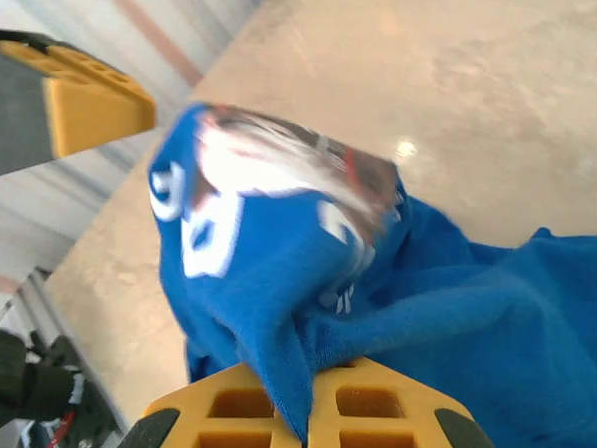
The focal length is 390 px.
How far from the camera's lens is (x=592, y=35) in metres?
0.384

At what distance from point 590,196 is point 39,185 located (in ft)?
2.583

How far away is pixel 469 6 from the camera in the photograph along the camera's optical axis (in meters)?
0.490

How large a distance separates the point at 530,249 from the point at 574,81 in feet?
0.644

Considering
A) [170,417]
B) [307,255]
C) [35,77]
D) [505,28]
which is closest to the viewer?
[170,417]

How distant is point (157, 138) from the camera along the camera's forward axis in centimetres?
74.5

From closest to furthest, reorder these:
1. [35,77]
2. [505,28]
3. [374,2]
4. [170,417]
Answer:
[170,417]
[35,77]
[505,28]
[374,2]

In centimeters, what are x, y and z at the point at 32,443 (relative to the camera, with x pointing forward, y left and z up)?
(50.9, 34.0, -28.1)

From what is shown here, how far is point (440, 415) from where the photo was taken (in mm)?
61

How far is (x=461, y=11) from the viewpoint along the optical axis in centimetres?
49.2

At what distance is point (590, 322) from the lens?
26.5 centimetres

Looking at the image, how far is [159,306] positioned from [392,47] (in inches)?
18.16

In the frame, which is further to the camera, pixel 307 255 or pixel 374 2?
pixel 374 2

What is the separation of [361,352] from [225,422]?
0.108 feet

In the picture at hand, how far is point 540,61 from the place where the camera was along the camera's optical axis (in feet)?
1.311

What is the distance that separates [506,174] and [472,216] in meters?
0.052

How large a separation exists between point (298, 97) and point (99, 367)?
45.8 centimetres

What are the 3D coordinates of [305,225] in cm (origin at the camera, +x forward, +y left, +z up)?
(9.2, -0.2, 0.0)

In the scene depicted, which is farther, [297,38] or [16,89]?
[297,38]

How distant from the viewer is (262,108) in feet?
1.993

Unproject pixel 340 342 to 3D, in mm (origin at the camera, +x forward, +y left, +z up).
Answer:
(78, -8, -24)

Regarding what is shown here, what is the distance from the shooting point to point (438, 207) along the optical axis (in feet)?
1.246

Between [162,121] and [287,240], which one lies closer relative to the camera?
[287,240]
